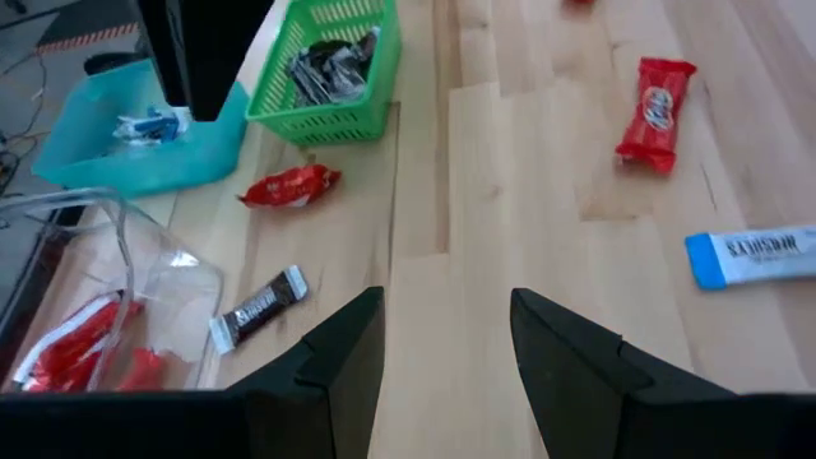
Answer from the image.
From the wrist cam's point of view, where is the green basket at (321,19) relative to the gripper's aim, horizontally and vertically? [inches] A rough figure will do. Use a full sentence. Lining the jaws up with the green basket at (321,19) requires a translation of 4 in left and 5 in up.
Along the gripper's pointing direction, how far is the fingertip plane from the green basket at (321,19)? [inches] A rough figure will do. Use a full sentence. Only counting the approach direction, the green basket at (321,19) is forward of the fingertip plane by 14 in.
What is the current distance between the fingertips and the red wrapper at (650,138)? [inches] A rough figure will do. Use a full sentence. Measured at the fingertips, my distance to the red wrapper at (650,138) is 9 in.
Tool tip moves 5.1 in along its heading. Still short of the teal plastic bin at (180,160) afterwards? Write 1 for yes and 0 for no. 1
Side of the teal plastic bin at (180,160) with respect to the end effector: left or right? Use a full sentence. Compared with the jaws, the teal plastic bin at (180,160) is off to the left.
